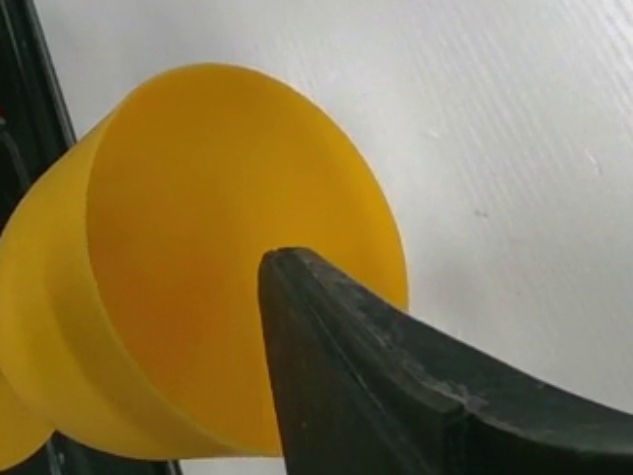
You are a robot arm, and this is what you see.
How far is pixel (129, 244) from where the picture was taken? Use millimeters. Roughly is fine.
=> The range from the camera to pixel (129, 244) is 168 millimetres.
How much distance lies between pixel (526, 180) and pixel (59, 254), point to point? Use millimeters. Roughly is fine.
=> The distance of pixel (526, 180) from pixel (59, 254) is about 276 millimetres.
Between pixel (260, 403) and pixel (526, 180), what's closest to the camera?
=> For pixel (260, 403) versus pixel (526, 180), closer to the camera is pixel (260, 403).
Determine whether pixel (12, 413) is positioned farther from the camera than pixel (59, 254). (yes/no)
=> yes
